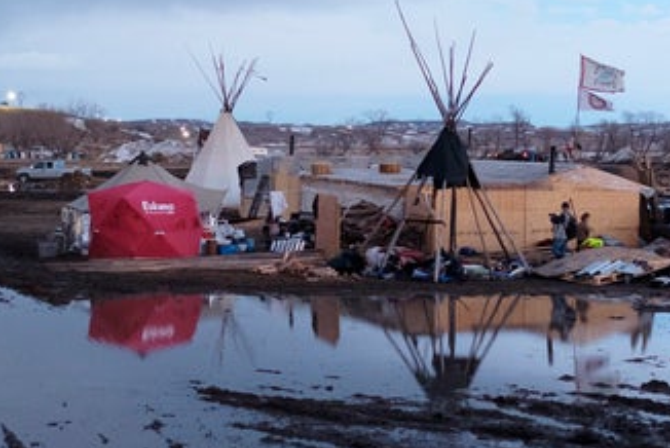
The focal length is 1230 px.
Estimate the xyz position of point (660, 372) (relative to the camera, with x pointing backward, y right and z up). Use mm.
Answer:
(-13247, 3520, -1610)

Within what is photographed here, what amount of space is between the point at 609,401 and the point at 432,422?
6.52 feet

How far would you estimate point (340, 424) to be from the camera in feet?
34.8

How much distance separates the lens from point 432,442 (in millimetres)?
9907

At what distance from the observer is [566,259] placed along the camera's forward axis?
76.2 feet

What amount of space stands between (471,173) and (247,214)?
470 inches

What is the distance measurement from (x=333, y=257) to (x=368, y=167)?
9.38m

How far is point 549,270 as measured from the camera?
75.2 feet

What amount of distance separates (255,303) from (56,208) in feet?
88.9

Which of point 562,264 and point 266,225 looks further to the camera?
point 266,225

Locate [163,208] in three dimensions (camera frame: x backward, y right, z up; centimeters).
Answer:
(-2526, -350, 32)

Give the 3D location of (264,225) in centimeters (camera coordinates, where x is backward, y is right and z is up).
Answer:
(-3092, -177, -2)

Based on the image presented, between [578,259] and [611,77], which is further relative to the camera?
[611,77]

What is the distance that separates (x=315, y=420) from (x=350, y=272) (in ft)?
40.3

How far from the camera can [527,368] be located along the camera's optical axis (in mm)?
13456

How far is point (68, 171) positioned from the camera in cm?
7026

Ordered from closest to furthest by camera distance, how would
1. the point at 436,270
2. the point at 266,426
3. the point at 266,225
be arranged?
the point at 266,426 < the point at 436,270 < the point at 266,225

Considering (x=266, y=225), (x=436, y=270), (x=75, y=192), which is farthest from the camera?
(x=75, y=192)

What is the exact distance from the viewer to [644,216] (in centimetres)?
2751

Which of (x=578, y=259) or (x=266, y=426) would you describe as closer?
(x=266, y=426)

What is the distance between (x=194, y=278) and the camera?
2233 centimetres

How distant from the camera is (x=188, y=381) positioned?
1262cm

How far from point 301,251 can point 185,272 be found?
3.39 meters
